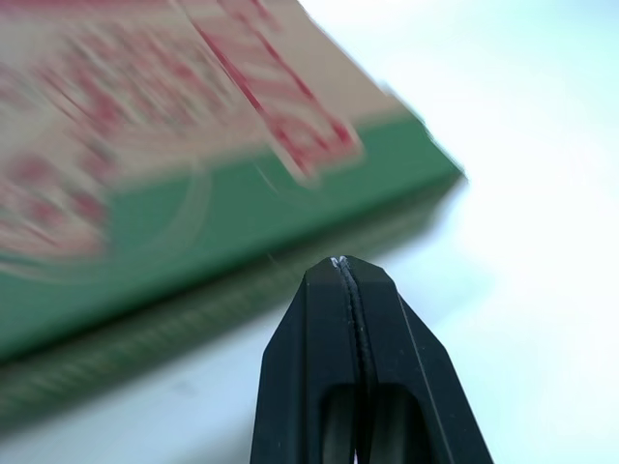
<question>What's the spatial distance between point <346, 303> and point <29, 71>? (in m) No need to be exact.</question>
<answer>0.15 metres</answer>
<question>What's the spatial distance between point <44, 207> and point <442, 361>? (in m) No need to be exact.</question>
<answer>0.11 metres</answer>
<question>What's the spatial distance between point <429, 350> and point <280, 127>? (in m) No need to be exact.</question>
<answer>0.11 metres</answer>
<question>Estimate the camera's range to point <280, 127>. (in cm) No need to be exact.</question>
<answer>15 centimetres</answer>
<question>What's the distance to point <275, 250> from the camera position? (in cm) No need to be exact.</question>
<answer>12 centimetres</answer>
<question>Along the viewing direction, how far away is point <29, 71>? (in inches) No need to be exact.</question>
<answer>6 inches</answer>
